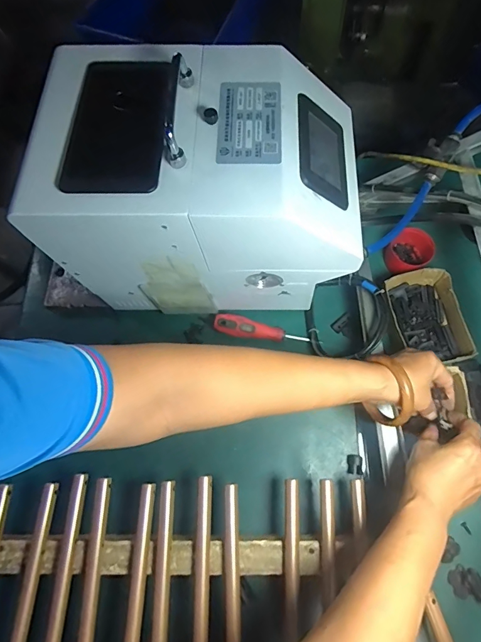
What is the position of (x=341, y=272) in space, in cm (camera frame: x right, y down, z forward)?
(12.3, -6.1, 46.1)

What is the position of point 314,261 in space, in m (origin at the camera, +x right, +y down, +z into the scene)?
(0.085, -0.071, 0.437)

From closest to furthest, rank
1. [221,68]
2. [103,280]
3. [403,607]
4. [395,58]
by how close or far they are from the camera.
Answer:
[403,607] → [221,68] → [103,280] → [395,58]

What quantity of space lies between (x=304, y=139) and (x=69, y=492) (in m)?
0.494

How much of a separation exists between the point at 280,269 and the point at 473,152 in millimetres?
324

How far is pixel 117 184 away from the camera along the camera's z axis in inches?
14.29

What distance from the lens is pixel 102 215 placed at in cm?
36.1

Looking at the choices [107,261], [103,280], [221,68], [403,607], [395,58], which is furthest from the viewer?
[395,58]

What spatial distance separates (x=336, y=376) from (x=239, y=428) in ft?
0.743

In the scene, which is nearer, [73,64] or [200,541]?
[73,64]

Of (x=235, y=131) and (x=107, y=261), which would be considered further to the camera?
(x=107, y=261)

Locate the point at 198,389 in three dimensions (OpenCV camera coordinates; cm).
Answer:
(-3.4, 5.6, 35.2)

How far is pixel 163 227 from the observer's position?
1.227 feet

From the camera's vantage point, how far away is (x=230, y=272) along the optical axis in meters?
0.471

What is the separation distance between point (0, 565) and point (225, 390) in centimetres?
36.6

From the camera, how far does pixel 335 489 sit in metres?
0.533

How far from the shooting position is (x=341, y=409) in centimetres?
57.4

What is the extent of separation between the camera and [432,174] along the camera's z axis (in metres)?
0.502

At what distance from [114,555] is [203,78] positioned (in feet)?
1.772

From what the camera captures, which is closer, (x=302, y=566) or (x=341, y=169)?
(x=341, y=169)

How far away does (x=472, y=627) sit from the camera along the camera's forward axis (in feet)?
1.546

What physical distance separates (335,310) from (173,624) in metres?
0.433

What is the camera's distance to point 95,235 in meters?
0.401
